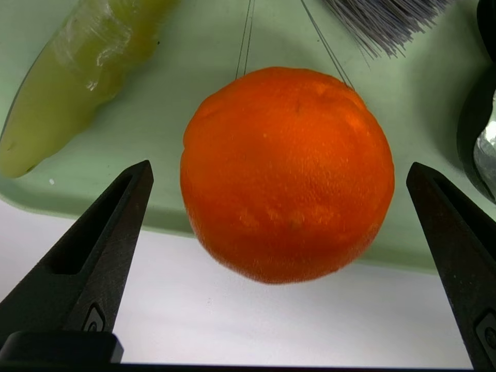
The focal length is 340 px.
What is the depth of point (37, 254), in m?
0.19
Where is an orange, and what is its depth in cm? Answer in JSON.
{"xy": [287, 166], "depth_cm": 8.9}
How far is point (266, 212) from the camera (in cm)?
9.2
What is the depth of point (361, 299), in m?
0.19
